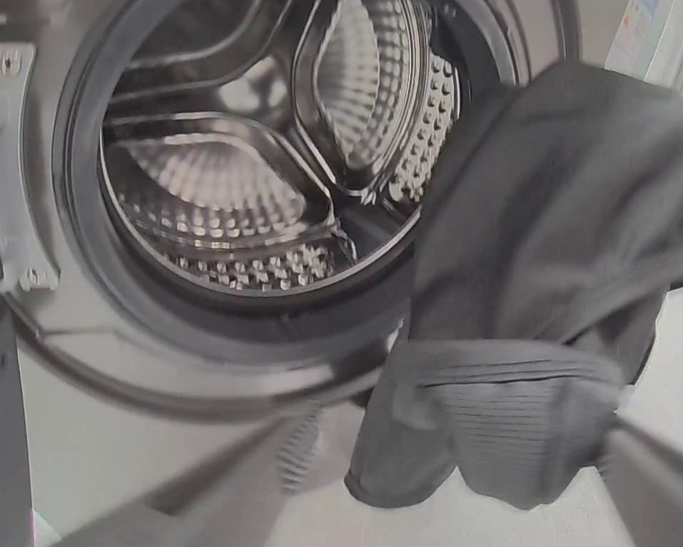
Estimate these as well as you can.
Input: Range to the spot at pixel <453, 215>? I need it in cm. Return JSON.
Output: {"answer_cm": 16.4}
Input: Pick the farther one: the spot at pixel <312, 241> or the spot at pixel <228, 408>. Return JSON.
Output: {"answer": "spot at pixel <312, 241>"}
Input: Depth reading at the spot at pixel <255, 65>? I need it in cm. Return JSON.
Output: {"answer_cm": 40.5}
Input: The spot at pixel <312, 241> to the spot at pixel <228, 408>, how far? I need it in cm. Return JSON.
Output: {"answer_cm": 31.9}
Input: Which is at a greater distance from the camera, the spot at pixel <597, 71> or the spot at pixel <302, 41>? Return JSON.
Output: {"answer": "spot at pixel <302, 41>"}
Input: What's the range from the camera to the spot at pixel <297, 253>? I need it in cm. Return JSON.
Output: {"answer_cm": 57.0}
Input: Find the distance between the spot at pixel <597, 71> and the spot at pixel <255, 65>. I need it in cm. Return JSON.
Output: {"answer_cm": 38.9}
